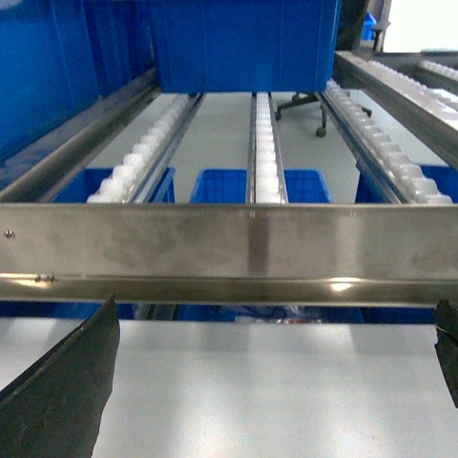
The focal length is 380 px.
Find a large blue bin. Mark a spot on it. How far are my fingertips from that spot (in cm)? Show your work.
Where the fingertips would meet: pixel (271, 323), depth: about 10.0 cm
Large blue bin: pixel (215, 45), depth: about 69.0 cm
Ahead = object depth - fingertip depth = 69.0 - 10.0 = 59.0 cm
Right of the fingertips: about -4.9 cm
Down from the fingertips: about -37.0 cm
Distance = sqrt(ahead^2 + right^2 + down^2) = sqrt(59.0^2 + (-4.9)^2 + (-37.0)^2) = 69.8 cm
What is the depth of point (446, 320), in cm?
9.4
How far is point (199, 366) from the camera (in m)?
0.372
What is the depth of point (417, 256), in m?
0.285
